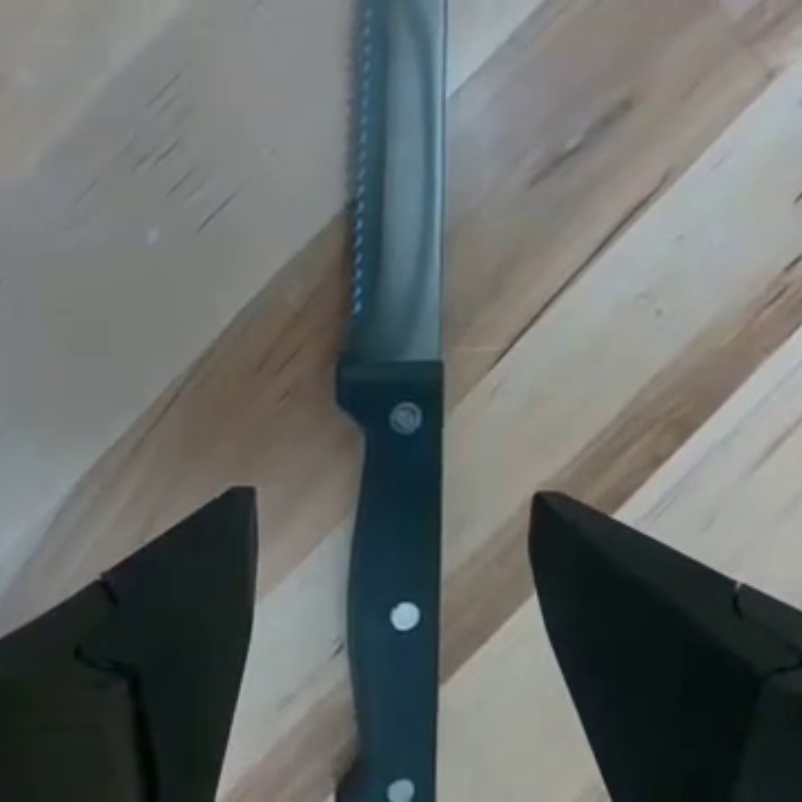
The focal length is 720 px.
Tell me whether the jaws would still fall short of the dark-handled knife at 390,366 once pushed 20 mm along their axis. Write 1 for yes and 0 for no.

1

